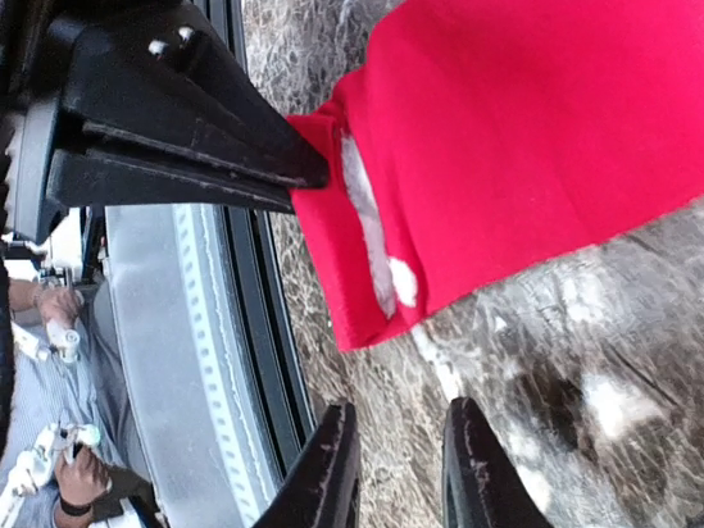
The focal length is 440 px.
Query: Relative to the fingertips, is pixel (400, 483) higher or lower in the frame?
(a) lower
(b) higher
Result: a
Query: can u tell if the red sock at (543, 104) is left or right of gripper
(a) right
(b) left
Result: a
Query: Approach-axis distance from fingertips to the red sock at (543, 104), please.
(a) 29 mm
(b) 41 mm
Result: b
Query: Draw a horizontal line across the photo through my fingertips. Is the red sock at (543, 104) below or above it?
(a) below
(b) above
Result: b
